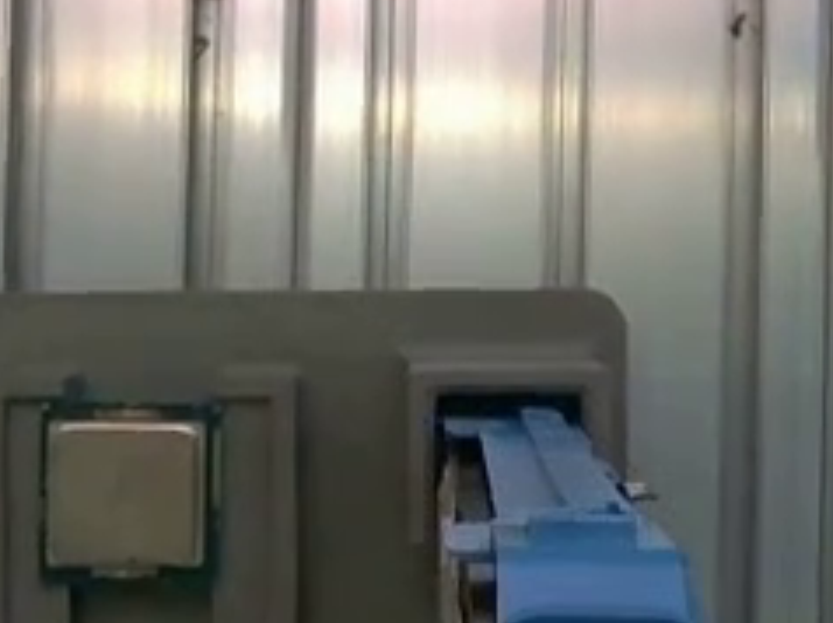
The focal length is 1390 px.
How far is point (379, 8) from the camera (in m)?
0.312
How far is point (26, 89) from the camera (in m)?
0.310
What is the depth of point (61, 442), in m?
0.284
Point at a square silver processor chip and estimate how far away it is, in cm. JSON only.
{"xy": [124, 477], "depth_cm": 28.4}
